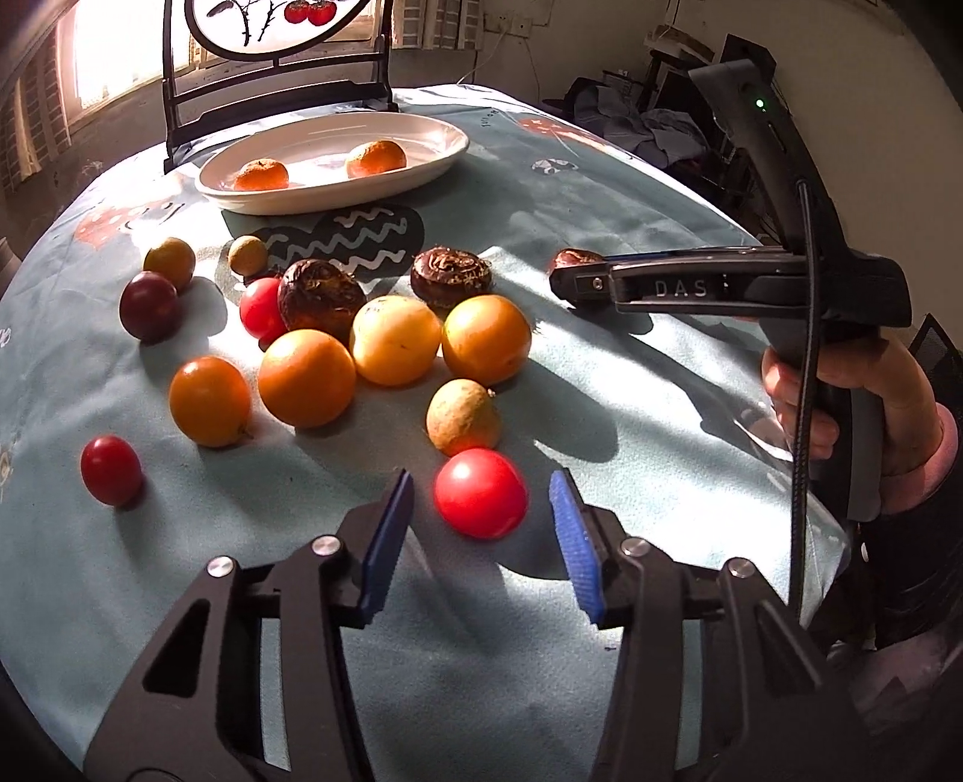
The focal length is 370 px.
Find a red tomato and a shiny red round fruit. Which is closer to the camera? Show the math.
Red tomato: at (479, 489), depth ≈ 10.9 cm
Shiny red round fruit: at (262, 321), depth ≈ 14.8 cm
Comparison: 10.9 < 14.8
Closer to the camera: red tomato
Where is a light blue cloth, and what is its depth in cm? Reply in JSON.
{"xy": [479, 674], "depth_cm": 8.7}
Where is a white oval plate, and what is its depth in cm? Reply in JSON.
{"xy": [312, 148], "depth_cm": 31.5}
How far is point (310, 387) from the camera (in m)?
0.12
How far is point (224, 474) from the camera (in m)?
0.12
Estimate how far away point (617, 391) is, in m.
0.17
